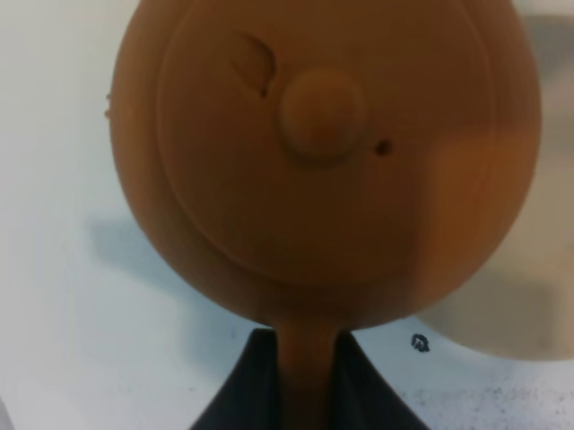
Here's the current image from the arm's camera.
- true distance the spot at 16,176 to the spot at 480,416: 250 mm.
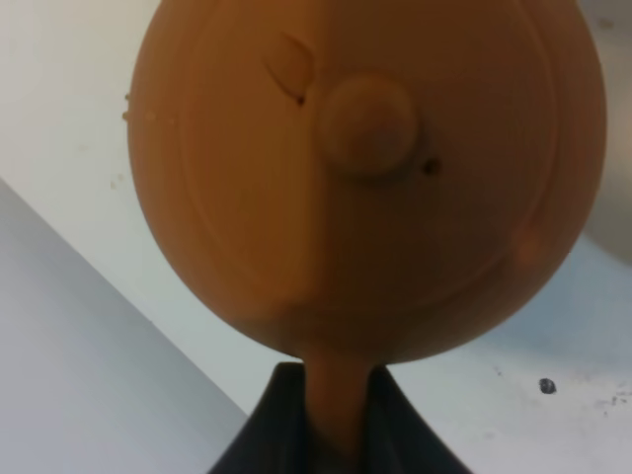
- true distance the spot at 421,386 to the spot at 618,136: 165 mm.
